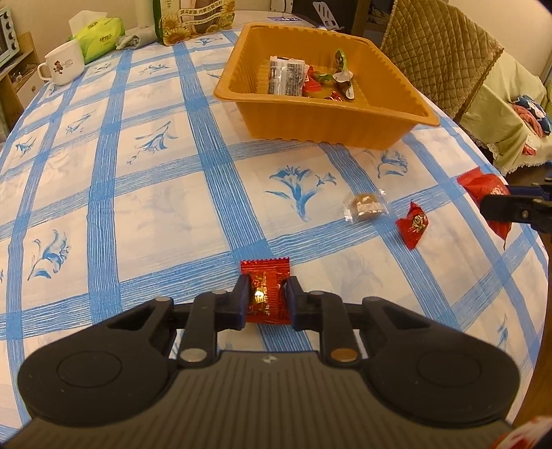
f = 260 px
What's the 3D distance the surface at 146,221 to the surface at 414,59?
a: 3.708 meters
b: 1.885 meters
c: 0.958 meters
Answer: c: 0.958 meters
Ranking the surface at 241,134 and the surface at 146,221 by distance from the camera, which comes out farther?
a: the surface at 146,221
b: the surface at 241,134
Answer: b: the surface at 241,134
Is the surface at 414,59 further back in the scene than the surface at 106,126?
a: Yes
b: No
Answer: a: Yes
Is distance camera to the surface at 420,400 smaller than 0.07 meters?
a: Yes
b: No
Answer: a: Yes
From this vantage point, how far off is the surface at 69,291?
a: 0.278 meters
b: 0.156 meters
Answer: b: 0.156 meters
